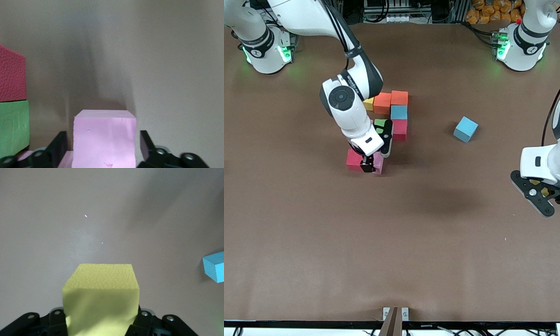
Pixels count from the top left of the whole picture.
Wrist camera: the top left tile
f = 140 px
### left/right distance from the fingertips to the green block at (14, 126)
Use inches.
3.9 inches left

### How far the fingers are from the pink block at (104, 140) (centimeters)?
About 4.2 centimeters

